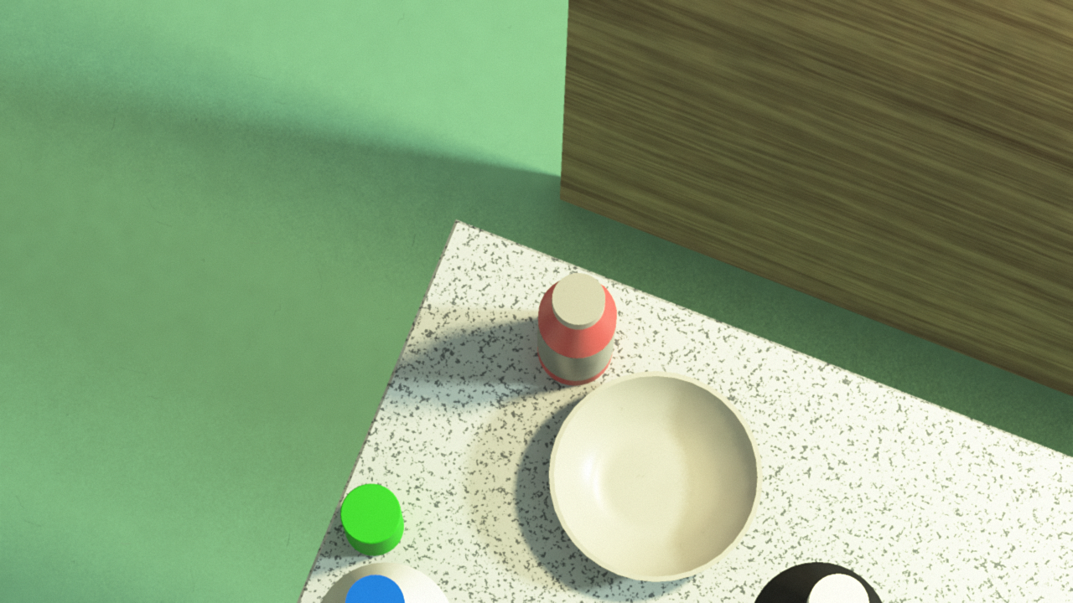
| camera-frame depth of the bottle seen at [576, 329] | 187cm |
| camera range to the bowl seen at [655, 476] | 196cm |
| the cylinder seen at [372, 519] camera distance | 191cm |
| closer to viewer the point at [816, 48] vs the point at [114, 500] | The point at [816, 48] |
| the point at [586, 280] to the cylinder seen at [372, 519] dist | 19cm |
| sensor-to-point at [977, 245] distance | 244cm |
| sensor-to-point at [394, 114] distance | 280cm |
